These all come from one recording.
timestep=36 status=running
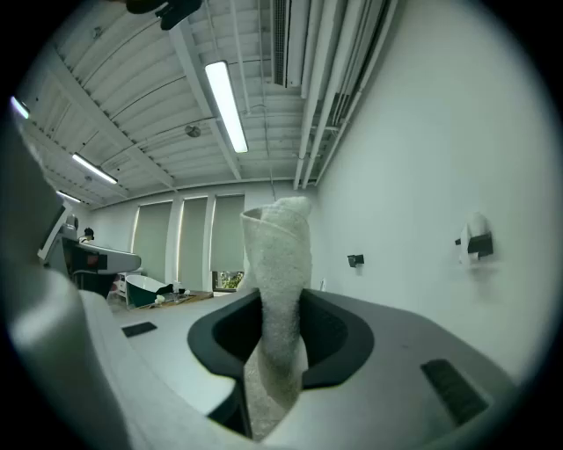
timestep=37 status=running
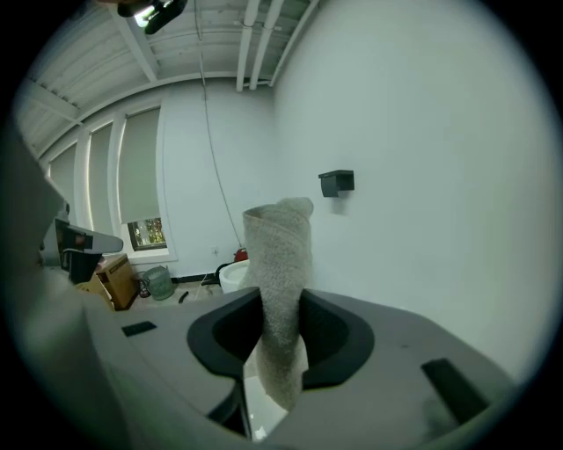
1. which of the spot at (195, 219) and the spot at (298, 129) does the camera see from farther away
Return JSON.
{"result": "spot at (195, 219)"}
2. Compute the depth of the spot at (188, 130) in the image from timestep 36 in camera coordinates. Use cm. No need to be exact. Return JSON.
{"result_cm": 119}
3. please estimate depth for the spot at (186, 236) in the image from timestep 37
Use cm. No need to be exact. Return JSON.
{"result_cm": 146}
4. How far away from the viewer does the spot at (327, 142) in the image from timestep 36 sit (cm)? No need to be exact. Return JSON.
{"result_cm": 204}
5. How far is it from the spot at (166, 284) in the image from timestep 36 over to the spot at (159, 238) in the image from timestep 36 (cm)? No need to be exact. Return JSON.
{"result_cm": 108}
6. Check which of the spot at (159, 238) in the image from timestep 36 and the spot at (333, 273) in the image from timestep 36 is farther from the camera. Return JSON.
{"result": "spot at (159, 238) in the image from timestep 36"}
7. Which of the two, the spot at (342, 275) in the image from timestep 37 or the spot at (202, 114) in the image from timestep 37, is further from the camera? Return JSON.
{"result": "spot at (202, 114) in the image from timestep 37"}
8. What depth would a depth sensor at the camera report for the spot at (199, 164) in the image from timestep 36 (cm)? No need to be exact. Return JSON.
{"result_cm": 232}
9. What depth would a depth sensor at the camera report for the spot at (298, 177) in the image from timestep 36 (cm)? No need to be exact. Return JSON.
{"result_cm": 238}
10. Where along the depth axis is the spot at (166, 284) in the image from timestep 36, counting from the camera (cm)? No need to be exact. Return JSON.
{"result_cm": 216}
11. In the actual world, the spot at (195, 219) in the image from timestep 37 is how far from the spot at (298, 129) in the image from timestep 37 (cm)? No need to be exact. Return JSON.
{"result_cm": 153}
